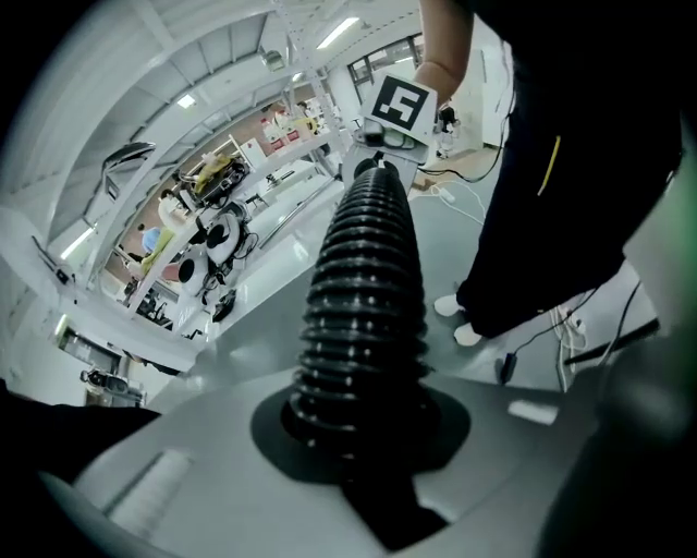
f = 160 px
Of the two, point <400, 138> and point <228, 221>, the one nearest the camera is point <400, 138>.
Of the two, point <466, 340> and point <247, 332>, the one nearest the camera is point <466, 340>.
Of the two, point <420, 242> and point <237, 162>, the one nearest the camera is point <237, 162>.
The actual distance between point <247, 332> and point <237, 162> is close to 1112 mm.
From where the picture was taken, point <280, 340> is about 954 mm away.
